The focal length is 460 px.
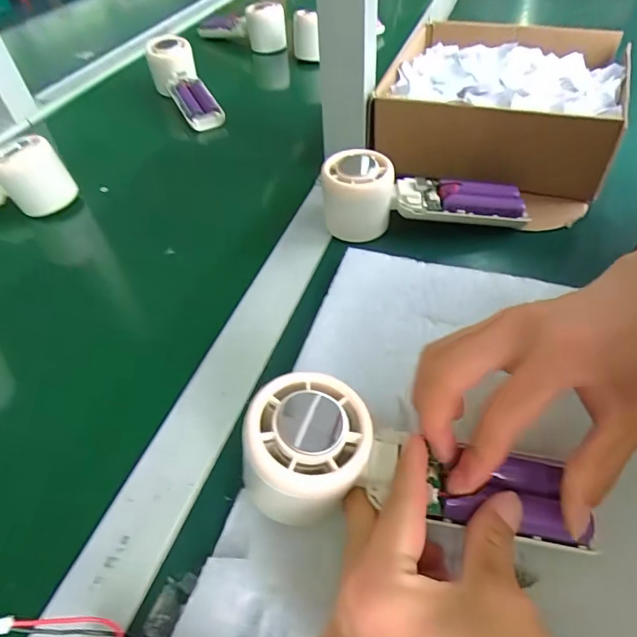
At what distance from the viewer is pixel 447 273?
0.34 metres

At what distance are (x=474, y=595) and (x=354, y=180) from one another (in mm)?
274

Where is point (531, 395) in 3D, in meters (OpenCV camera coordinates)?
(0.086, 0.031, 0.185)

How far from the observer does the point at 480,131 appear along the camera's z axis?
15.32 inches

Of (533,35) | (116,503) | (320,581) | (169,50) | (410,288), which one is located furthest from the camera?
(169,50)

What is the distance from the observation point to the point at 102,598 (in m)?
0.22

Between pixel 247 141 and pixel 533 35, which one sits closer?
pixel 533 35

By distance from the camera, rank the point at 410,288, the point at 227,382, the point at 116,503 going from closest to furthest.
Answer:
the point at 116,503 < the point at 227,382 < the point at 410,288

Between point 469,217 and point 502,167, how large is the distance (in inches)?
3.16

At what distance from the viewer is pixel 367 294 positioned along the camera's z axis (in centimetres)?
32.8

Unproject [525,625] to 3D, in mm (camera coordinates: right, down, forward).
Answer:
(66, 98, 147)

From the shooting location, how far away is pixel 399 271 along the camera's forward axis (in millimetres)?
343

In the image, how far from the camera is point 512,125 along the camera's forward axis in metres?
0.38

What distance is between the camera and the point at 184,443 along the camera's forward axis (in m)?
0.27

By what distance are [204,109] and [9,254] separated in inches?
10.34

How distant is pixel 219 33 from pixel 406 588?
0.82m

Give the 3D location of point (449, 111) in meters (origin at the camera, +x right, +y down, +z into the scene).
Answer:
(0.109, -0.172, 0.383)

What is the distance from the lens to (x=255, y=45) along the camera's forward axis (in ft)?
2.34

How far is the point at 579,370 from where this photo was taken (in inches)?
7.17

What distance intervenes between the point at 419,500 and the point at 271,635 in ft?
0.30

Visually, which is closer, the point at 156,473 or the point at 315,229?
the point at 156,473

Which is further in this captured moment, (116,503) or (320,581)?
(116,503)

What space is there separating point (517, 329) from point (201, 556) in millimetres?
187
